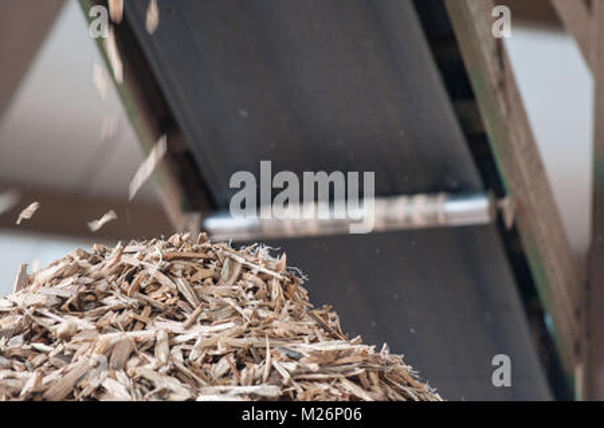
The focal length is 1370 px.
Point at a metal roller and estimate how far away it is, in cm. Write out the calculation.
Position in the image: (353, 215)
Edges: (206, 228), (493, 207)
Span in pixels = √((493 − 206)² + (228 − 207)²) = 288 px
Physical span ≈ 62.0 cm
Distance = focal length × physical span ÷ span in pixels = 1370 × 62.0 ÷ 288 = 294.9 cm
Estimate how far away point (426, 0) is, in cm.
280.6
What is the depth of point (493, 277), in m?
3.016
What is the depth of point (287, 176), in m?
2.983
